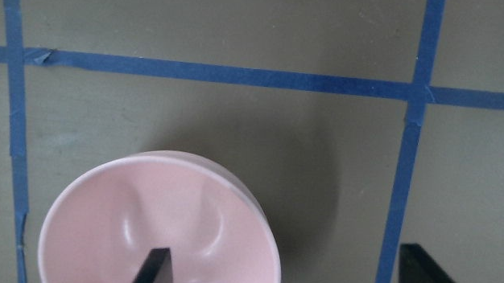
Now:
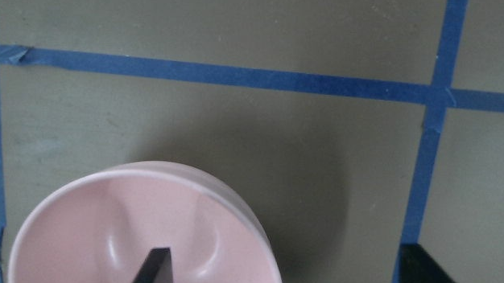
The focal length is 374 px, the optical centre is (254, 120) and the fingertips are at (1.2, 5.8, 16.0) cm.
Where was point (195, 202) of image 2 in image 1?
[201, 188]
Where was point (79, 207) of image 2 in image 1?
[98, 193]
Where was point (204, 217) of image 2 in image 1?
[209, 202]
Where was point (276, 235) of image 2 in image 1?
[274, 217]
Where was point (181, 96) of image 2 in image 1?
[189, 94]
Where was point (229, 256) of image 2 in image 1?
[231, 238]
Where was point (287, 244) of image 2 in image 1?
[284, 226]
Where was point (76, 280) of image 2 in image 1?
[95, 259]
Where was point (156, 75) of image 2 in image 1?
[167, 75]
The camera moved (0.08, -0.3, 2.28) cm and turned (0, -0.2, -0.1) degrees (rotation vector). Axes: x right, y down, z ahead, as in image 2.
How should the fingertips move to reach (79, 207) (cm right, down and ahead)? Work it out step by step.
In image 1: (98, 193)
Lens distortion: small
Without the rotation = (98, 193) rotated by (0, 0.2, 0.1) degrees = (99, 193)
Disparity in x = 99 − 79 = 20 px
Pixels from centre = 99 − 254 = -155 px
Depth = (focal length × move right − pixels from centre × move ahead) ÷ disparity = (374 × 0.08 − (-155) × 2.28) ÷ 20 = (29.92 − (-353.4)) ÷ 20 = 383.32 ÷ 20 = 19.2 cm
Right of the camera = (x − centre x) × depth ÷ focal length = (79 − 254) × 19.2 ÷ 374 = -9.0 cm
Down from the camera = (y − centre y) × depth ÷ focal length = (207 − 120) × 19.2 ÷ 374 = 4.5 cm
Offset = (right, down, depth) − fingertips = (-9.0, 4.5, 19.2) − (1.2, 5.8, 16.0) = (-10.2, -1.3, 3.2) cm
Between the fingers? no
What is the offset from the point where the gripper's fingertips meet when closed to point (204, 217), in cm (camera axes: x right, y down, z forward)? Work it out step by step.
In image 1: (209, 202)
Lens distortion: small
Without the rotation = (209, 202) rotated by (0, 0.2, 0.1) degrees = (210, 202)
Disparity in y = 202 − 217 = -15 px
Pixels from centre = 202 − 120 = 82 px
Depth = (focal length × move down − pixels from centre × move ahead) ÷ disparity = (374 × (-0.3) − 82 × 2.28) ÷ (-15) = (-112.2 − 186.96) ÷ (-15) = -299.16 ÷ (-15) = 19.9 cm
Right of the camera = (x − centre x) × depth ÷ focal length = (204 − 254) × 19.9 ÷ 374 = -2.7 cm
Down from the camera = (y − centre y) × depth ÷ focal length = (217 − 120) × 19.9 ÷ 374 = 5.2 cm
Offset = (right, down, depth) − fingertips = (-2.7, 5.2, 19.9) − (1.2, 5.8, 16.0) = (-3.9, -0.6, 3.9) cm
Between the fingers? no
